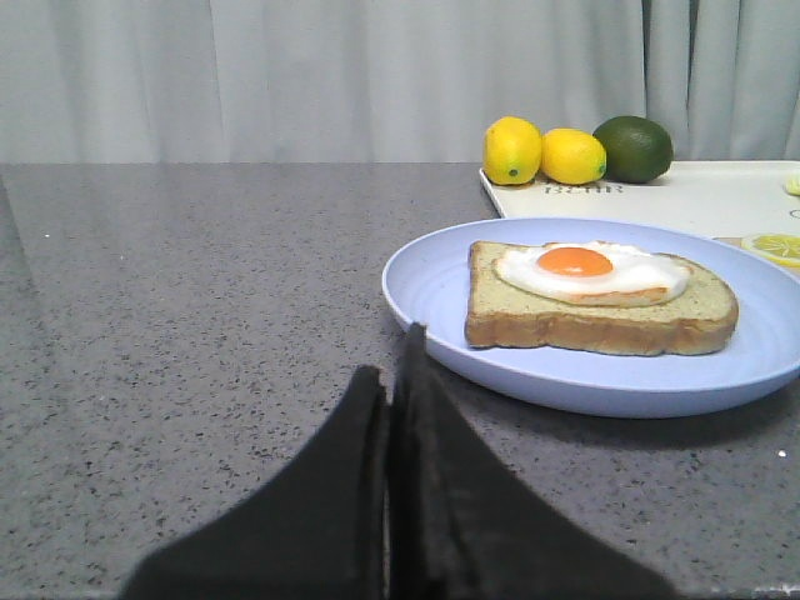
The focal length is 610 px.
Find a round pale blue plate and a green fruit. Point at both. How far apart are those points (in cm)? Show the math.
Round pale blue plate: at (426, 275), depth ≈ 38.7 cm
Green fruit: at (638, 144), depth ≈ 62.3 cm
Offset in the image plane ≈ 25.9 cm
Depth offset = 62.3 - 38.7 = 23.6 cm
Straight-line distance = √(offset in the image plane² + depth offset²) = √(25.9² + 23.6²) = 35.0 cm
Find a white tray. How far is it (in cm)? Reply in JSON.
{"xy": [713, 199], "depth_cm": 59.4}
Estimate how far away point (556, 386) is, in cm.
24.3
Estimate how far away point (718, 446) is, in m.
0.252
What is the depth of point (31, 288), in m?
0.416
